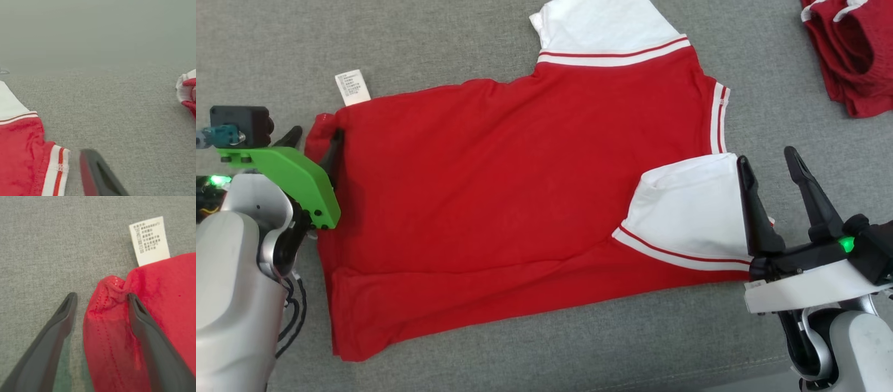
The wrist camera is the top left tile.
how far away is the spot at pixel (107,91) from the camera in this shot
[m]
Roughly 0.330 meters from the viewpoint.
how far away is the spot at pixel (42,19) from the camera in this shot
[m]
Roughly 0.627 meters from the viewpoint.
how far away is the spot at pixel (187,191) from the camera in this shot
[m]
Roughly 0.212 meters from the viewpoint.
how far away is the spot at pixel (63,58) from the camera in this shot
[m]
Roughly 0.681 meters from the viewpoint.
how far away is the spot at pixel (175,115) from the camera in this shot
[m]
Roughly 0.291 meters from the viewpoint.
how far away is the spot at pixel (42,49) from the camera in this shot
[m]
Roughly 0.662 meters from the viewpoint.
From where this photo was taken, how far away is the spot at pixel (13,54)? [m]
Looks like 0.661 meters.
What distance separates the spot at pixel (42,49) from the spot at pixel (13,54)? [m]
Estimated: 0.070 meters.
